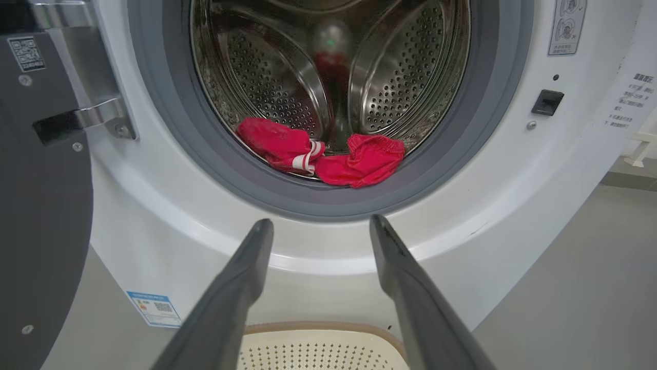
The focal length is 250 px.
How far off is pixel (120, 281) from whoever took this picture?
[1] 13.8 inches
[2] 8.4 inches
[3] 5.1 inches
1

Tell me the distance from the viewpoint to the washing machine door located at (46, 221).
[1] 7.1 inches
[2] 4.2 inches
1

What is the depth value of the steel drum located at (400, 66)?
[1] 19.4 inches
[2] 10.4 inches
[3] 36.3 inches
1

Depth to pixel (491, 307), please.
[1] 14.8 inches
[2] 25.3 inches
1

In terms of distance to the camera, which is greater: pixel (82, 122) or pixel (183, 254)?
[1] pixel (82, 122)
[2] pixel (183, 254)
2

